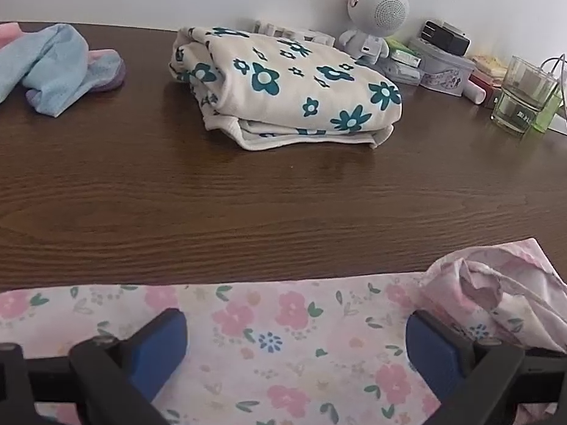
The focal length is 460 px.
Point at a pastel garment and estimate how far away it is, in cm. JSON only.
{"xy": [262, 89], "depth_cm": 30.8}
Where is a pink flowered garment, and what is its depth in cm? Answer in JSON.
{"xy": [282, 360], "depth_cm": 16.9}
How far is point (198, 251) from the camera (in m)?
0.219
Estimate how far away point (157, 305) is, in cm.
16.6
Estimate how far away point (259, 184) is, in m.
0.286
